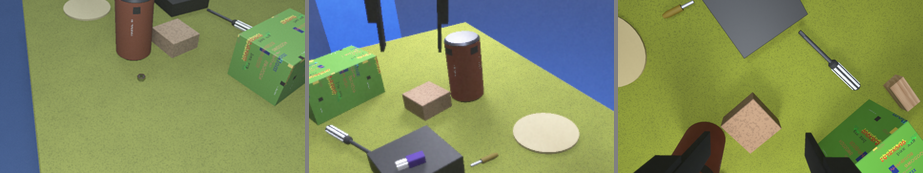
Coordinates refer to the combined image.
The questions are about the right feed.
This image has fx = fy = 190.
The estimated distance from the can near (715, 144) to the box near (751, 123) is 2.2 in.
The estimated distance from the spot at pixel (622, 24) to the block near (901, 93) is 16.8 in.
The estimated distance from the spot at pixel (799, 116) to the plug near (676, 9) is 9.5 in.
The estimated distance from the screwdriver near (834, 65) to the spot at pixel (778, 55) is 3.5 in.
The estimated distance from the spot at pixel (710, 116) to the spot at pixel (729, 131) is 1.8 in.
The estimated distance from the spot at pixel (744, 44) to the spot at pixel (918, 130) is 14.3 in.
